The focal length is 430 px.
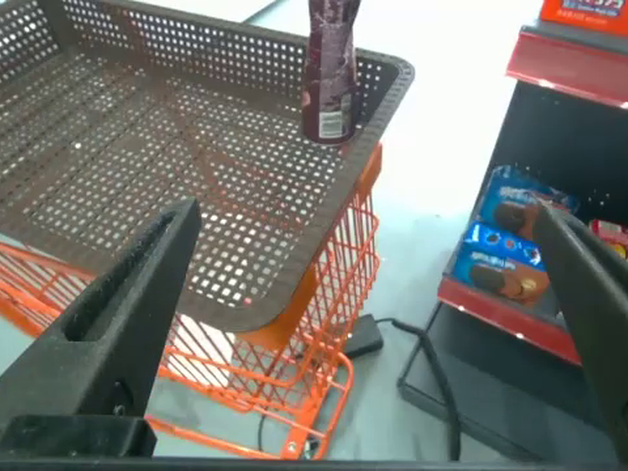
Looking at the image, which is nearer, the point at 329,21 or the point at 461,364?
the point at 329,21

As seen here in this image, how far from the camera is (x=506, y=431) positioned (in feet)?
2.804

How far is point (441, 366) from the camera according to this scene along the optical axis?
93.4 centimetres

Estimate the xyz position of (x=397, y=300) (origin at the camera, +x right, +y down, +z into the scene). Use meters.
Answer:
(0.219, 0.167, 1.119)

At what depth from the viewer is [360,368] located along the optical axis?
1010 mm

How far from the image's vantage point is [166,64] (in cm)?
55.1

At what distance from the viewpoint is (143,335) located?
0.092 m

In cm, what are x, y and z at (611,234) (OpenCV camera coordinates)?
(42.4, -0.1, 59.7)

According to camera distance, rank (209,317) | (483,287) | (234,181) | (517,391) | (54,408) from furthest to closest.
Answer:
1. (517,391)
2. (483,287)
3. (234,181)
4. (209,317)
5. (54,408)

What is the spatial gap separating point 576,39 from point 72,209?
480 mm

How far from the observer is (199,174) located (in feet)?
1.459

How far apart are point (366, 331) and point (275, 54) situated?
0.729 meters

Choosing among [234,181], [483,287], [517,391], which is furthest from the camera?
[517,391]

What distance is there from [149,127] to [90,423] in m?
0.474

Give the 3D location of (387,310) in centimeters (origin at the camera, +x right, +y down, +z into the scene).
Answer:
(19.2, 19.1, 110.1)

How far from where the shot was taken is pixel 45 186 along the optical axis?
0.437 metres

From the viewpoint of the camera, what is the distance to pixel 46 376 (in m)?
0.074

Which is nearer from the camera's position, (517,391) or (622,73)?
(622,73)

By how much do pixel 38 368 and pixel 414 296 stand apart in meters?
1.099

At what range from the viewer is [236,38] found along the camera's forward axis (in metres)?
0.492

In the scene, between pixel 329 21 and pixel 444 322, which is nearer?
pixel 329 21

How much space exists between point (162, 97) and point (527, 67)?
1.308ft

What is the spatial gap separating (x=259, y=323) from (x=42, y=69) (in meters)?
0.501
